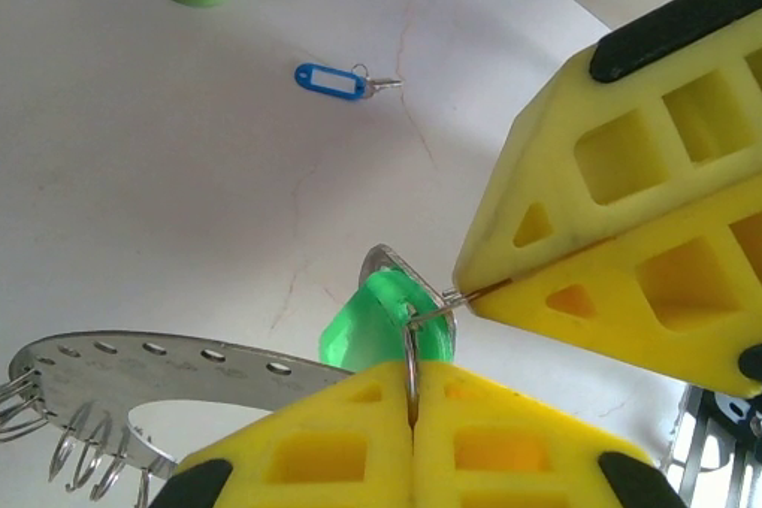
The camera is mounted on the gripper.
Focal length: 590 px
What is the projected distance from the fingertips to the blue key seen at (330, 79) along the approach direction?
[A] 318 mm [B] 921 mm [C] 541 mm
[A] 318 mm

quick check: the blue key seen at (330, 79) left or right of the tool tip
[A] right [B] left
[B] left

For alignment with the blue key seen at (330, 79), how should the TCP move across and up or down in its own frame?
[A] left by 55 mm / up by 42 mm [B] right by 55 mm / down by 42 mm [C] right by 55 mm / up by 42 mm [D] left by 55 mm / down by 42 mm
[D] left by 55 mm / down by 42 mm

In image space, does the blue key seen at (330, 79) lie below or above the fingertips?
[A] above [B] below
[A] above

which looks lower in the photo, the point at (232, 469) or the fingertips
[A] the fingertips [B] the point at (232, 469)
[B] the point at (232, 469)

